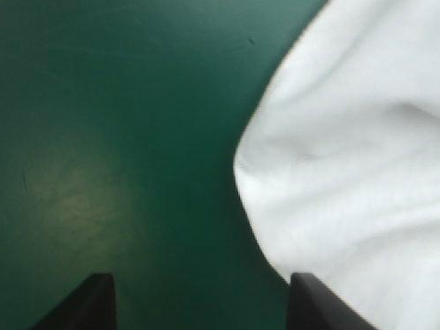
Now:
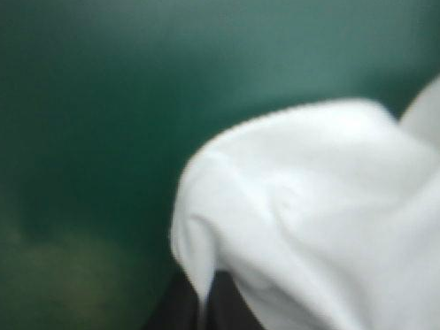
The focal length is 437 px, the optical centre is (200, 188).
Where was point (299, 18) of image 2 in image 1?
out of view
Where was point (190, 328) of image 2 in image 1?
on the gripper
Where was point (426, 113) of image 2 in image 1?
out of view
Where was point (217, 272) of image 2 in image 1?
moved
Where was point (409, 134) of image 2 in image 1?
out of view
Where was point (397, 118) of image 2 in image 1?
out of view
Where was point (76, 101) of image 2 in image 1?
out of view
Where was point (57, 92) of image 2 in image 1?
out of view
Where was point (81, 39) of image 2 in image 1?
out of view
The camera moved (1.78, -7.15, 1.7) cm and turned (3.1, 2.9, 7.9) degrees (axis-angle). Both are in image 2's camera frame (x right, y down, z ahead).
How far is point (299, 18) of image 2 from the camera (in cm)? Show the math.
Match in image 1: out of view, so can't triangulate
Depth ≈ 11.4 cm
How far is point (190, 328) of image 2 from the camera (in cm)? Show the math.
Match in image 1: it moves with the camera, so can't triangulate
Depth ≈ 8.9 cm
